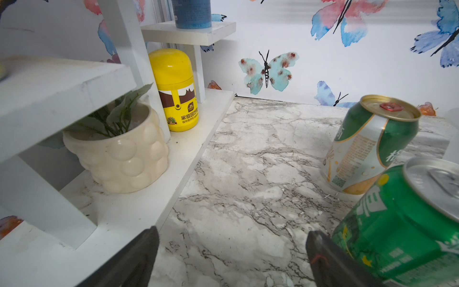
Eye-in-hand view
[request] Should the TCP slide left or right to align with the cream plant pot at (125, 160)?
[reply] Left.
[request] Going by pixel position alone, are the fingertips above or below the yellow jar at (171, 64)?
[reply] Below.
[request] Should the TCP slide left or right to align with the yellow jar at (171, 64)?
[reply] Left.
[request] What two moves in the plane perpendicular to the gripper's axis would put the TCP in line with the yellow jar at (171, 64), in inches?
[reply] Left 3.6 inches, then up 3.2 inches.
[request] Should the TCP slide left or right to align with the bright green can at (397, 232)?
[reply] Right.
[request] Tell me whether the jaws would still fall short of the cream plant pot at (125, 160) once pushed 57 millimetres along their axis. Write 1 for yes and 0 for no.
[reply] 1
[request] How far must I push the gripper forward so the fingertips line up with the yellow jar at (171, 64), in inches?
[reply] 8.1 inches.
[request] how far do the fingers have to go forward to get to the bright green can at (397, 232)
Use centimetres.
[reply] 0.8 centimetres.
